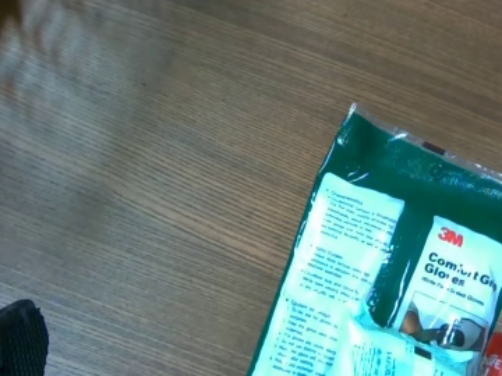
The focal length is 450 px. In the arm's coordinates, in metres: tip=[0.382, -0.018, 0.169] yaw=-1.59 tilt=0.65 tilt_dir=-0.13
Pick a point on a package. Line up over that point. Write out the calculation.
Package: at (410, 240)
Where the gripper would land: (254, 279)
Gap right in the image ~ 0.092 m
Gap up in the image ~ 0.024 m
Image right, in the arm's axes = (cos(yaw), sin(yaw)) = (cos(-1.59), sin(-1.59)) = (-0.019, -1.000)
Image up, in the arm's axes = (-sin(yaw), cos(yaw)) = (1.000, -0.019)
Move = gap right * image right + gap up * image up = 0.092 * (-0.019, -1.000) + 0.024 * (1.000, -0.019) = (0.022, -0.092) m
Goal = tip + move = (0.382, -0.018) + (0.022, -0.092) = (0.404, -0.110) m
Length of the move = sqrt(0.022**2 + (-0.092)**2) = 0.095 m
Already lined up (within 0.02 m)? 0.095 >= 0.02, so no
